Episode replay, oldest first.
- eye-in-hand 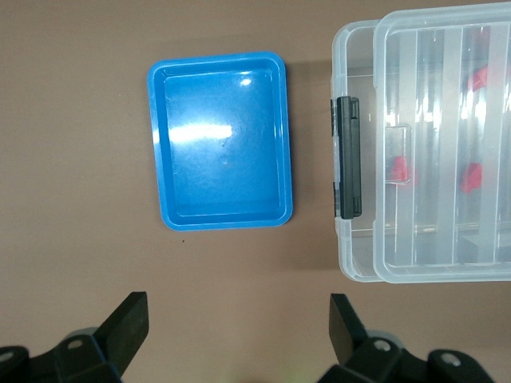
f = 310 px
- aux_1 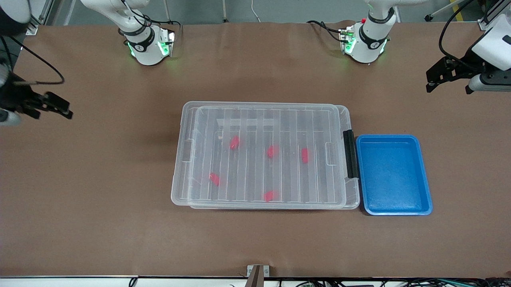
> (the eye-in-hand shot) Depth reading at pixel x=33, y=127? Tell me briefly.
63.3 cm.
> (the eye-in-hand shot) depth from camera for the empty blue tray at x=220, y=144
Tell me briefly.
62.3 cm.
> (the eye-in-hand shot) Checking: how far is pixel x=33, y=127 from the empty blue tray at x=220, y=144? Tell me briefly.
Estimated: 38.9 cm.
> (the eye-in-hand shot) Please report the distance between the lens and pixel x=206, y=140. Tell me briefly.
Estimated at 62.3 cm.
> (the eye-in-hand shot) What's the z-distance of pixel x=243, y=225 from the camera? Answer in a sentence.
It's roughly 62.0 cm from the lens.
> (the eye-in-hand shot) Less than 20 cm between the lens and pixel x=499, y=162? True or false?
false
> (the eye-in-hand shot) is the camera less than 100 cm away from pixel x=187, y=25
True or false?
true
